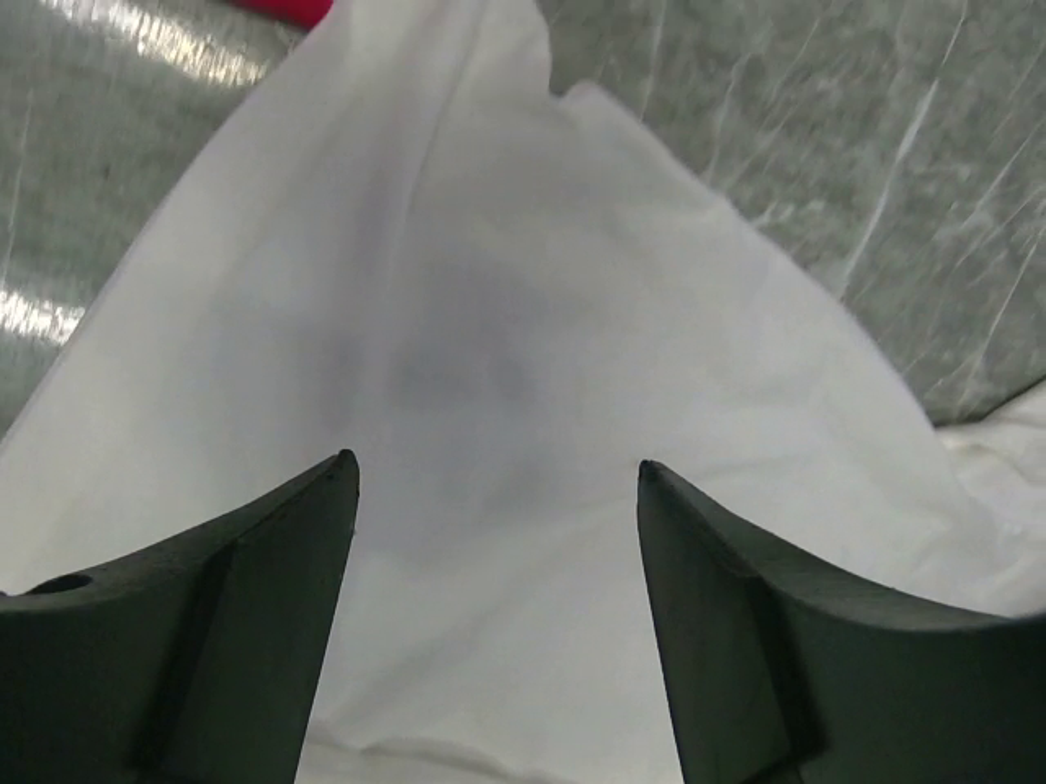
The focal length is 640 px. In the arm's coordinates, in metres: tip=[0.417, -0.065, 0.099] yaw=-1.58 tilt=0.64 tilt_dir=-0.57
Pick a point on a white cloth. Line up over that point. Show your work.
White cloth: at (437, 268)
Where the gripper would land: (415, 368)
Offset right in the picture ~ 0.009 m
Offset up in the picture ~ 0.034 m
Picture right, in the arm's axes = (cos(yaw), sin(yaw)) = (cos(-1.58), sin(-1.58)) = (-0.009, -1.000)
Picture up, in the arm's axes = (-sin(yaw), cos(yaw)) = (1.000, -0.009)
Move = offset right * picture right + offset up * picture up = 0.009 * (-0.009, -1.000) + 0.034 * (1.000, -0.009) = (0.034, -0.009) m
Target = tip + move = (0.417, -0.065) + (0.034, -0.009) = (0.451, -0.074) m
Distance to move = sqrt(0.034**2 + (-0.009)**2) = 0.035 m
Lined up before the move (within 0.02 m)? 0.035 >= 0.02, so no
